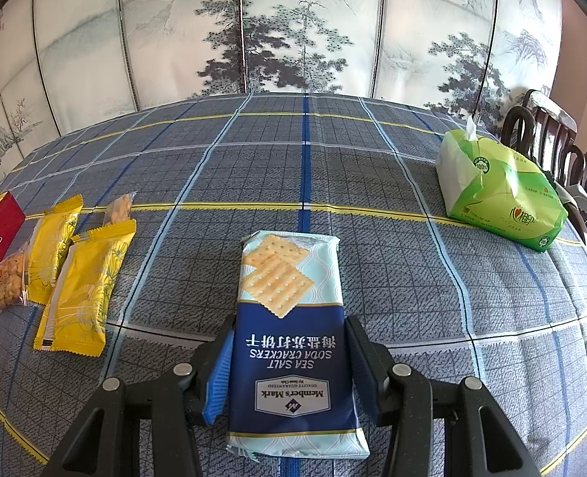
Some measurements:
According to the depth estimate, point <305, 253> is 0.133 m from the camera.
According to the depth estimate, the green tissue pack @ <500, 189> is 0.150 m from the camera.
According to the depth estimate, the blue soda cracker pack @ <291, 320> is 0.106 m from the camera.
